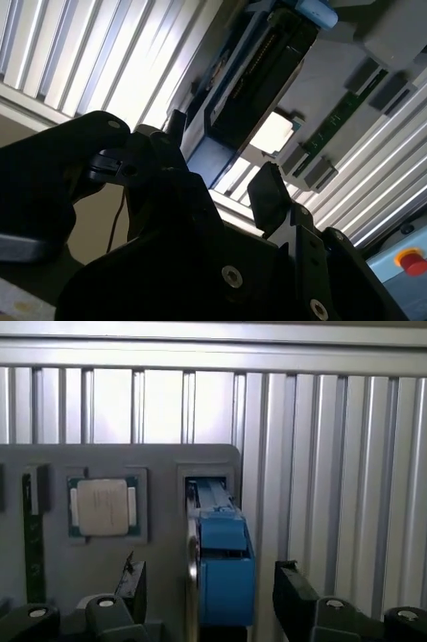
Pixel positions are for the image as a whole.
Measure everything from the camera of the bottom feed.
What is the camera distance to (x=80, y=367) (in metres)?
0.279

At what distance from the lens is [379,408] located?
305mm

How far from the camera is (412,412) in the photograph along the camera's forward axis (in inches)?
12.14

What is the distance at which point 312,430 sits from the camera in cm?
30.3

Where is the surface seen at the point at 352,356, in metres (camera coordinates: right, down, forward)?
(0.107, -0.097, 0.298)

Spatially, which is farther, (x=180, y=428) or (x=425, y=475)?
(x=425, y=475)

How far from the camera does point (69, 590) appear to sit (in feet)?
0.961

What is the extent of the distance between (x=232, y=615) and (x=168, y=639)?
0.587 feet

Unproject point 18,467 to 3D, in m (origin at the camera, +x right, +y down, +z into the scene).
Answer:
(-0.146, -0.010, 0.272)

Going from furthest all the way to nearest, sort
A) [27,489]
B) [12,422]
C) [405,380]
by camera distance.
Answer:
[405,380], [12,422], [27,489]

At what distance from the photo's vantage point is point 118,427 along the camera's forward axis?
286mm

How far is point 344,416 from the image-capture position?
0.997ft

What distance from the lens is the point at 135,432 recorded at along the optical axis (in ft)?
0.948

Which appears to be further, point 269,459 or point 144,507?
point 269,459

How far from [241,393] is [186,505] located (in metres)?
0.098

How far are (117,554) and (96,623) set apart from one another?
0.656ft

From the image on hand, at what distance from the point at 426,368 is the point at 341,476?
107 millimetres
